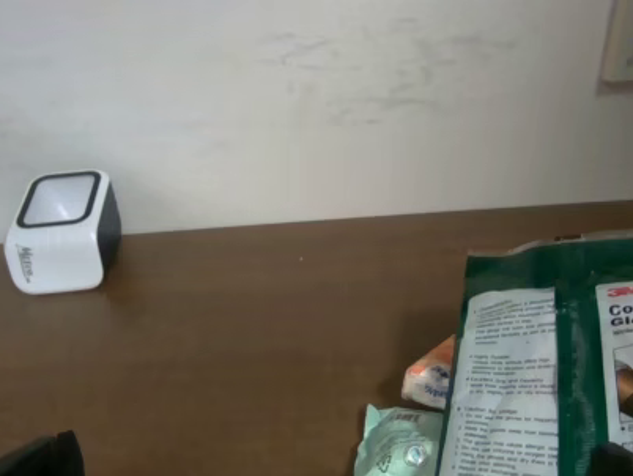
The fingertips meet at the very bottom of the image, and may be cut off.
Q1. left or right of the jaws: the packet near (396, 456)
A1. right

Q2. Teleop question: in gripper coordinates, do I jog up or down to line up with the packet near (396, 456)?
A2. down

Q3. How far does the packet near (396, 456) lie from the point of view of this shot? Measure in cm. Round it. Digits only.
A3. 27

